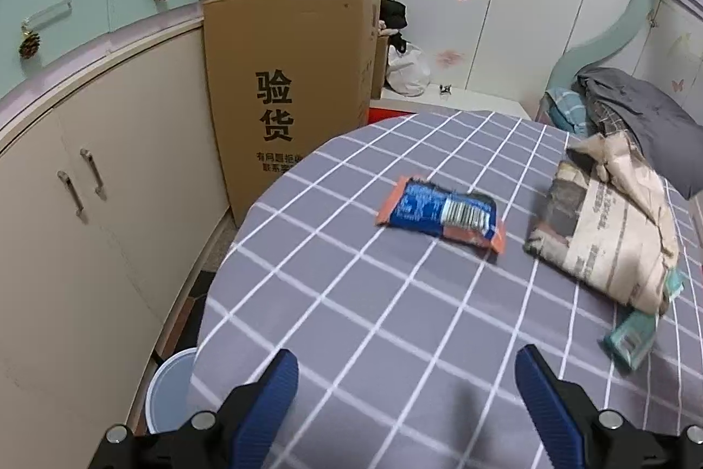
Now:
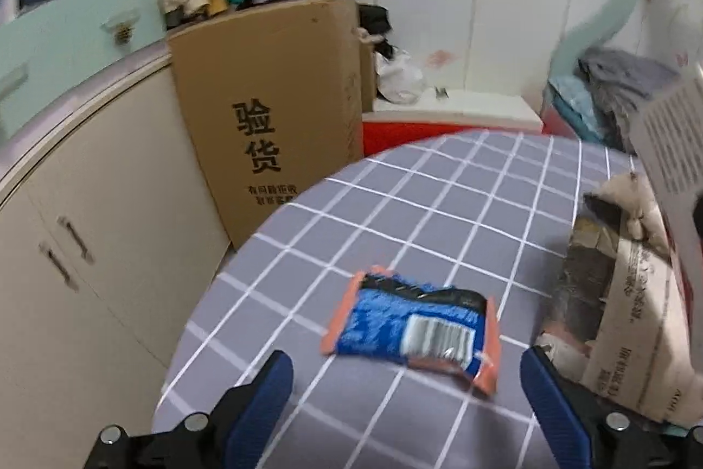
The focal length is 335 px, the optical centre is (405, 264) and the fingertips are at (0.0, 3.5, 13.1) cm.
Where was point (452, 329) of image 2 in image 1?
[475, 210]
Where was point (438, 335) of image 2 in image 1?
[465, 211]
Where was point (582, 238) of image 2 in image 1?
[563, 174]
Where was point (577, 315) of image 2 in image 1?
[559, 220]
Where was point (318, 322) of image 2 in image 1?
[371, 207]
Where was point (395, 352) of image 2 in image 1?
[436, 219]
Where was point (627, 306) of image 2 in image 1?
[595, 219]
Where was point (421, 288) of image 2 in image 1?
[450, 191]
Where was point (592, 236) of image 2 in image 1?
[570, 173]
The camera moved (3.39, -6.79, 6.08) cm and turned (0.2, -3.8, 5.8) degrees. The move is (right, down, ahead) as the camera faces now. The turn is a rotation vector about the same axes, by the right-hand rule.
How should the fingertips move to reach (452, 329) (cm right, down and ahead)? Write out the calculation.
Same point in image 1: (475, 210)
Lens distortion: small
With the camera's turn undone = (475, 210) rotated by (-0.2, 3.8, -5.8) degrees = (493, 202)
Shift in y = 202 - 329 = -127 px
Pixels from centre = 202 - 264 = -62 px
Depth = (focal length * move down - pixels from centre * move ahead) / shift = (335 * (-6.79) - (-62) * 6.08) / (-127) = (-2274.65 - (-376.96)) / (-127) = -1897.69 / (-127) = 14.9 cm
Right of the camera = (x - centre x) * depth / focal length = (452 - 405) * 14.9 / 335 = 2.1 cm
Down from the camera = (y - centre y) * depth / focal length = (329 - 264) * 14.9 / 335 = 2.9 cm
From the fingertips = (right, down, depth) - fingertips = (2.1, 2.9, 14.9) - (0.0, 3.5, 13.1) = (2.1, -0.6, 1.8) cm
Between the fingers? no
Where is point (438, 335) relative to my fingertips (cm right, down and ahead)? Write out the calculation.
Same point in image 1: (465, 211)
Lens distortion: small
With the camera's turn undone = (465, 211) rotated by (-0.2, 3.8, -5.8) degrees = (482, 204)
Shift in y = 204 - 335 = -131 px
Pixels from centre = 204 - 264 = -60 px
Depth = (focal length * move down - pixels from centre * move ahead) / shift = (335 * (-6.79) - (-60) * 6.08) / (-131) = (-2274.65 - (-364.8)) / (-131) = -1909.85 / (-131) = 14.6 cm
Right of the camera = (x - centre x) * depth / focal length = (438 - 405) * 14.6 / 335 = 1.4 cm
Down from the camera = (y - centre y) * depth / focal length = (335 - 264) * 14.6 / 335 = 3.1 cm
From the fingertips = (right, down, depth) - fingertips = (1.4, 3.1, 14.6) - (0.0, 3.5, 13.1) = (1.4, -0.4, 1.5) cm
Between the fingers? maybe
